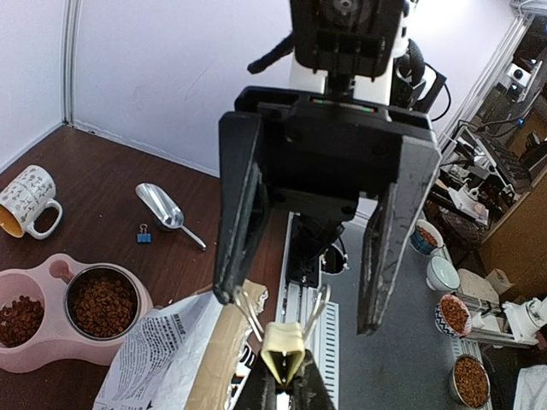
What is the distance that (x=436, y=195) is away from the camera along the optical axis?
114.8 centimetres

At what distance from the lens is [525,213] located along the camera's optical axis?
78.98 inches

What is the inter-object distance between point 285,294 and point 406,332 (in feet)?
0.955

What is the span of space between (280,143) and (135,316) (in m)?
0.354

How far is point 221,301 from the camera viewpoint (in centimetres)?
10.6

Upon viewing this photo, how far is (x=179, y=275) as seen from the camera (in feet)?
1.590

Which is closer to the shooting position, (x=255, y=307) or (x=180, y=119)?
(x=255, y=307)

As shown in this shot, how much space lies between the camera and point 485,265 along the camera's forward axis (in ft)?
7.707

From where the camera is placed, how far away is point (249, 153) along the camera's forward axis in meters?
0.117

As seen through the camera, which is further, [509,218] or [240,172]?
[509,218]

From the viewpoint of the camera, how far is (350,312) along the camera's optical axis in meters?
0.558

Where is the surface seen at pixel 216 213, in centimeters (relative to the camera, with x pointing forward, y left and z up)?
(62.6, 14.3, 0.0)

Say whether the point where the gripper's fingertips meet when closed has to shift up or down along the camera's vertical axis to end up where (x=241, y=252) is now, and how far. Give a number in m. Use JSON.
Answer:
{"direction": "up", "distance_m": 0.037}

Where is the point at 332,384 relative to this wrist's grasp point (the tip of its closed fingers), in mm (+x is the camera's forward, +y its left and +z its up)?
(335, -86, -239)

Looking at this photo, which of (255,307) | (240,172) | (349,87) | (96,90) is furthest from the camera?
(96,90)

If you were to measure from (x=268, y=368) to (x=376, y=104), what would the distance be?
13.0 centimetres

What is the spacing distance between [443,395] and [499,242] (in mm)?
2543

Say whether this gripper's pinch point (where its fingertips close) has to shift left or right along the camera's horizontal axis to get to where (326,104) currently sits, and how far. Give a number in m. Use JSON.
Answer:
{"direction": "right", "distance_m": 0.021}

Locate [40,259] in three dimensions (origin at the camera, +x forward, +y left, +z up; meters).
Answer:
(0.383, 0.427, -0.080)

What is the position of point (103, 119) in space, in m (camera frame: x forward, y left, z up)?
(0.695, 0.514, 0.274)

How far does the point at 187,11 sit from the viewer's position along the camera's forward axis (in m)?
0.514

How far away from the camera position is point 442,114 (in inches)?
22.18

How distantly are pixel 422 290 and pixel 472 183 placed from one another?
2.445 ft

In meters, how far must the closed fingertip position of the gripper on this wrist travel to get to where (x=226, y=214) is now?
0.060

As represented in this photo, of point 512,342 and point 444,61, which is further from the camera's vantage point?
point 512,342

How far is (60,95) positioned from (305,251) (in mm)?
806

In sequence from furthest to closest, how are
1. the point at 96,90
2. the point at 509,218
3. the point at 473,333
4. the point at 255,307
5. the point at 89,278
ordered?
the point at 509,218 → the point at 96,90 → the point at 473,333 → the point at 89,278 → the point at 255,307
